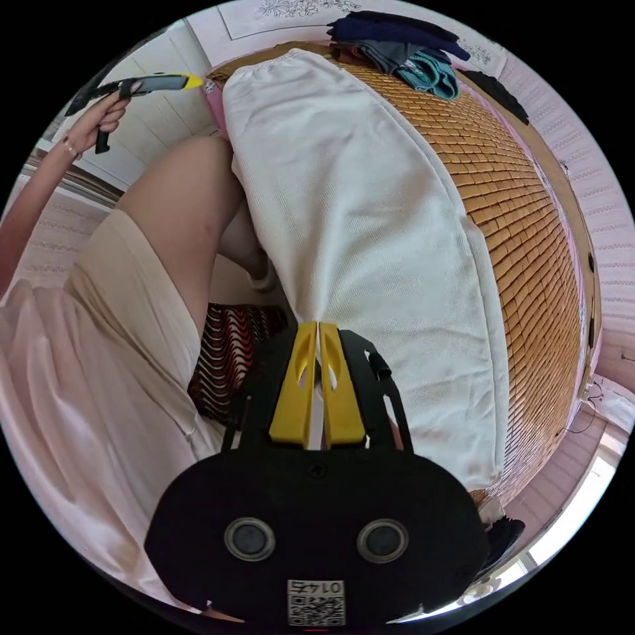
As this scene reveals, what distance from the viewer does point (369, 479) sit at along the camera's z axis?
4.1 cm
